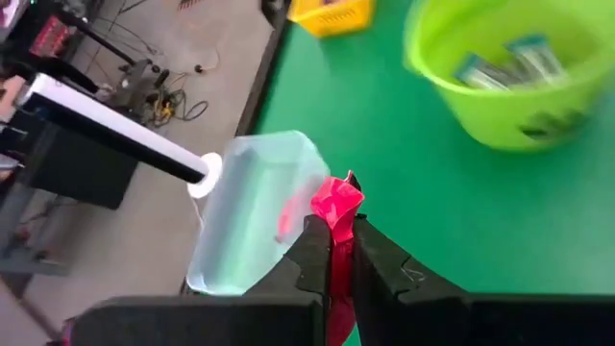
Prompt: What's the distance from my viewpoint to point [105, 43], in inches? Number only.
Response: 114.4

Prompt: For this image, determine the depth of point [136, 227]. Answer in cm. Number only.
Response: 213.6

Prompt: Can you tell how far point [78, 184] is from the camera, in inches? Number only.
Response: 85.5

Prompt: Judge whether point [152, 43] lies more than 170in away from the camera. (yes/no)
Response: No

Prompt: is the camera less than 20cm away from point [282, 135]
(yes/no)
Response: No

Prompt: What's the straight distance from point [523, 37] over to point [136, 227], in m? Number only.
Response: 2.365

